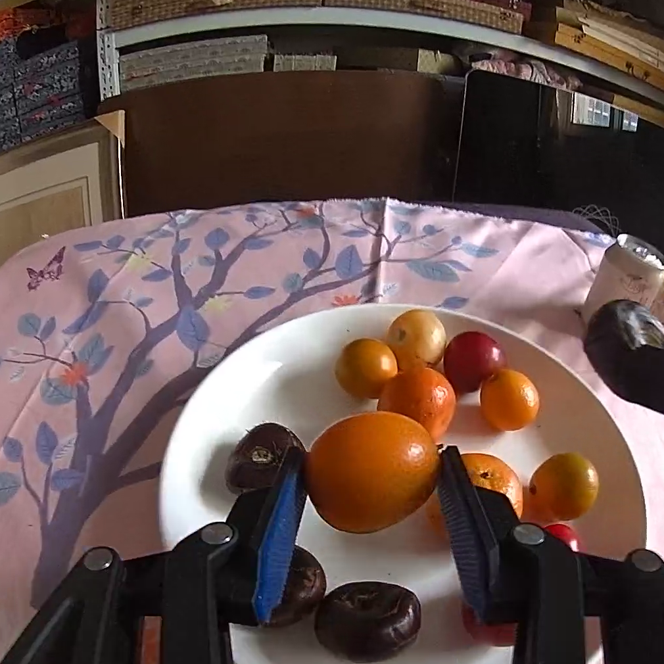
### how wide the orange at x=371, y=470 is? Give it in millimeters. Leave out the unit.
38

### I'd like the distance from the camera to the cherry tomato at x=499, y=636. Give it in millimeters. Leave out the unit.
130

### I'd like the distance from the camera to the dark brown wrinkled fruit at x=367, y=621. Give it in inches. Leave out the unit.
4.9

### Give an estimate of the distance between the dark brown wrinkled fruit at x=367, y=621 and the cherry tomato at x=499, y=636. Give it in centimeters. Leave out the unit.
5.6

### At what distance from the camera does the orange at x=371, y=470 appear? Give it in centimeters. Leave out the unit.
10.3

